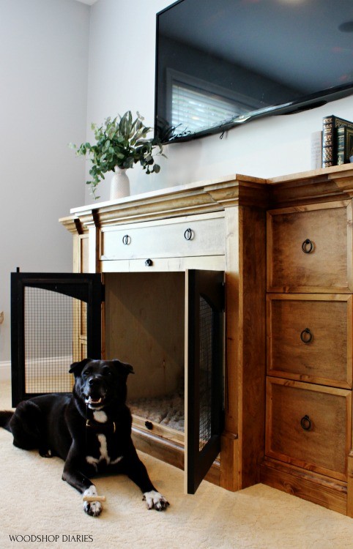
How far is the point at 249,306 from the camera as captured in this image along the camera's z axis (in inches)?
64.2

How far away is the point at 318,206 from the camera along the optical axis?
5.01 ft

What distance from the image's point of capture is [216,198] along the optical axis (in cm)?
164

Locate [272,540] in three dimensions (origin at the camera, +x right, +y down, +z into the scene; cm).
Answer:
(26, 72, 130)

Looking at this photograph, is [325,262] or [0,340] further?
[0,340]

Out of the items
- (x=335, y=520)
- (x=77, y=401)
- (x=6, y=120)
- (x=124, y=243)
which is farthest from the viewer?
(x=6, y=120)

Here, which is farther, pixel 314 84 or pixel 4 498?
pixel 314 84

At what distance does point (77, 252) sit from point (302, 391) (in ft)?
5.45

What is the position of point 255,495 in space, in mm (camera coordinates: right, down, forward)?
(258, 720, 1561)

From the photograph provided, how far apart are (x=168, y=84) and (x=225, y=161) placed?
566 millimetres

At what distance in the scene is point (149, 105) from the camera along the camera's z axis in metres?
2.93

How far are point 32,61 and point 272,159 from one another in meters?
2.16

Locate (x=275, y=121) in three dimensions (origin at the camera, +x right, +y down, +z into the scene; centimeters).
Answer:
(43, -68, 212)

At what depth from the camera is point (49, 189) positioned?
3.51 meters

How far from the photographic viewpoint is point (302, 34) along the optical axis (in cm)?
186

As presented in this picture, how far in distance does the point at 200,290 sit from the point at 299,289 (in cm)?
37

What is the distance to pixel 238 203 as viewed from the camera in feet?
5.24

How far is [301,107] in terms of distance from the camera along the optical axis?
75.1 inches

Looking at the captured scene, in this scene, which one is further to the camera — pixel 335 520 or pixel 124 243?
pixel 124 243

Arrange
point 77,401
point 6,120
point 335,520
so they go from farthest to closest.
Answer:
point 6,120 > point 77,401 > point 335,520

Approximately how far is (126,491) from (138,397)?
0.87 meters

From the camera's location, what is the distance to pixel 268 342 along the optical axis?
5.52 feet

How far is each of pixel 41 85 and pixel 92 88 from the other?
376mm
